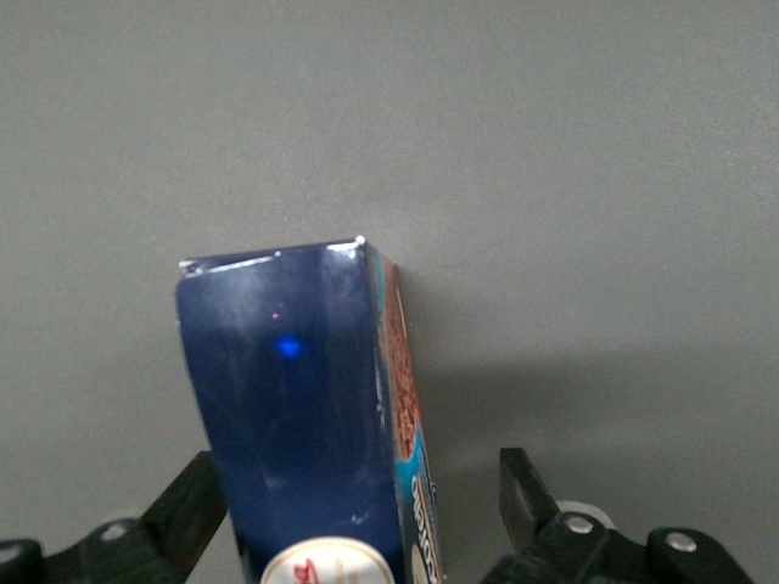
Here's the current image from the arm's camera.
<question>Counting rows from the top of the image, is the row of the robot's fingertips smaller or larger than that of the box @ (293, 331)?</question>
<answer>The row number is larger for the robot's fingertips.</answer>
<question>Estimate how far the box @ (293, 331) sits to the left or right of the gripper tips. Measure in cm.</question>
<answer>Roughly 0.8 cm left for the box @ (293, 331).</answer>
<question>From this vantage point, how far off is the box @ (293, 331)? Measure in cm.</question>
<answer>9.3 cm from the camera.</answer>
